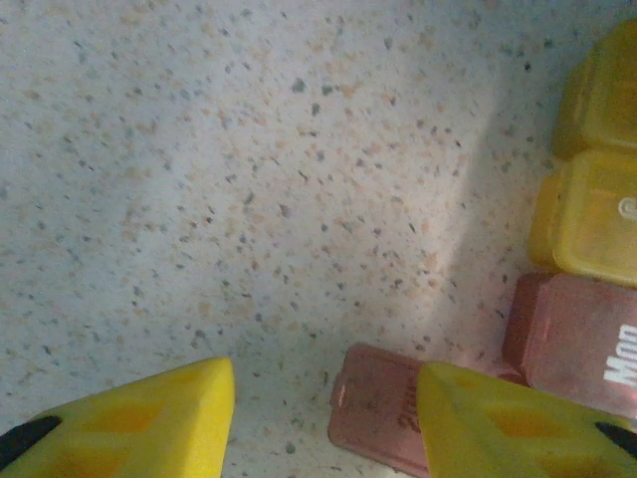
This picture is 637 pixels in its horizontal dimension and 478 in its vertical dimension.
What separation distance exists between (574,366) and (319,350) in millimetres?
65

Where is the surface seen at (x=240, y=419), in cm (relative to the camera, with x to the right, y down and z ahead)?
(-2.4, 5.6, 11.9)

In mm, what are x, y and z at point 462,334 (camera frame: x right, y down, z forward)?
(41, 27, 111)

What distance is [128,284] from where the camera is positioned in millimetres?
124

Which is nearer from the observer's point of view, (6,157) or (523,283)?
(523,283)

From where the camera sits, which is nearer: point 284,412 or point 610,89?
point 610,89

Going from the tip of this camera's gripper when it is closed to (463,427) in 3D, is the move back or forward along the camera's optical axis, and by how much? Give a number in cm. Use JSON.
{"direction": "back", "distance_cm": 2.8}

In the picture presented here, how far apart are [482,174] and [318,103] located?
5.3 centimetres

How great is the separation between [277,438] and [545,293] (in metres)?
0.086

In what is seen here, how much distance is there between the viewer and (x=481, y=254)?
4.36 inches

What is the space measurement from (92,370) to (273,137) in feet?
0.313

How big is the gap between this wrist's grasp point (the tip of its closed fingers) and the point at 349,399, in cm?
1.1

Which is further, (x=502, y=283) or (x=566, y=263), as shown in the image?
(x=502, y=283)

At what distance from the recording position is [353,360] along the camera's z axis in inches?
3.98

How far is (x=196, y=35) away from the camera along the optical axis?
0.123 m

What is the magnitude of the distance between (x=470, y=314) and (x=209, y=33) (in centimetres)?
11.8

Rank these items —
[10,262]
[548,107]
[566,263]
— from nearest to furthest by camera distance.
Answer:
[566,263]
[548,107]
[10,262]

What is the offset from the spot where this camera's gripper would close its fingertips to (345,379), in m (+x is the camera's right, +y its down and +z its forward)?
(0.006, 0.003, 0.008)

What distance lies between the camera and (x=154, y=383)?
75mm

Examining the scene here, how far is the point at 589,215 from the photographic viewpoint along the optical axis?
8.7 centimetres

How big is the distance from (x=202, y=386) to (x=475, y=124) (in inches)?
3.89

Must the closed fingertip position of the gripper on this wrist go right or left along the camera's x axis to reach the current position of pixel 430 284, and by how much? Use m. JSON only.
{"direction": "right", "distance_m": 0.031}

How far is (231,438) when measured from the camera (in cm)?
11.9

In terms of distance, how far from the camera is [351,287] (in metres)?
0.115

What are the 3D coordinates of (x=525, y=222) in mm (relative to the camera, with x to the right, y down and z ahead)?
(59, -5, 110)

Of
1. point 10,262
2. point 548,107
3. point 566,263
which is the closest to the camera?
point 566,263

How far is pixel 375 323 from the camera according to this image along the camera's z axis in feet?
0.375
